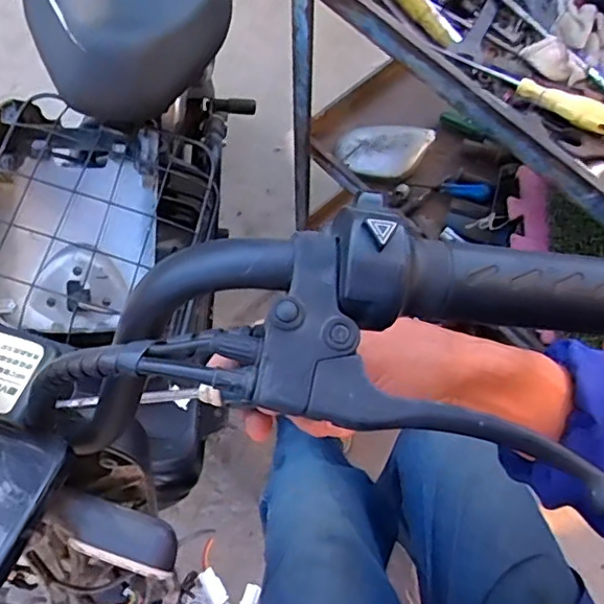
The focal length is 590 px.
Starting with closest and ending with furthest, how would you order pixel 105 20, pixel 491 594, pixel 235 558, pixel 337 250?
pixel 337 250
pixel 491 594
pixel 105 20
pixel 235 558

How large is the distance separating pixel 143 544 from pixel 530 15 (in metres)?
0.63

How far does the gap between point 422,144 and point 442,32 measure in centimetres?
28.3

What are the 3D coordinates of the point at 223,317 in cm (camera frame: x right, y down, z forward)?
(-16.0, 3.1, 120.6)

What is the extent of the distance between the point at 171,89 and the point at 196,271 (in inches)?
19.56

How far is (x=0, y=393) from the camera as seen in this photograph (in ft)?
1.12

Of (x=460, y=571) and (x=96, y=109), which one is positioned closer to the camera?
(x=460, y=571)

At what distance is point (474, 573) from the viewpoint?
565mm

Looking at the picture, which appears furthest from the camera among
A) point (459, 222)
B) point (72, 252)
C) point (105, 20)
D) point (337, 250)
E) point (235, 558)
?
point (235, 558)

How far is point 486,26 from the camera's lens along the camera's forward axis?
63.7cm

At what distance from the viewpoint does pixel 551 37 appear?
1.965ft

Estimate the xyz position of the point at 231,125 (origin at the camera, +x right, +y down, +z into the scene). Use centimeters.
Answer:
(-15.7, -39.2, 132.3)

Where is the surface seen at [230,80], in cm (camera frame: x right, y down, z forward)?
(-16.8, -51.9, 140.0)

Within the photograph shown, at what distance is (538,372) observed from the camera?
0.36m

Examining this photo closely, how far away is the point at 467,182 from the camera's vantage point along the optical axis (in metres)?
0.92

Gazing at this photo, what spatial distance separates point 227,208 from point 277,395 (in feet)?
3.72

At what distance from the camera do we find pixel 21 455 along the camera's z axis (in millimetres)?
311

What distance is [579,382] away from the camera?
37.0cm

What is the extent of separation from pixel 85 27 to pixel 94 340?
1.214 ft

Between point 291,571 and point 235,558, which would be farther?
point 235,558

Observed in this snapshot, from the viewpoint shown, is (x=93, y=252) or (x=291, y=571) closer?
(x=291, y=571)

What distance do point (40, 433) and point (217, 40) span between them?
553mm

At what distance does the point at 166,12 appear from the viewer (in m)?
0.67
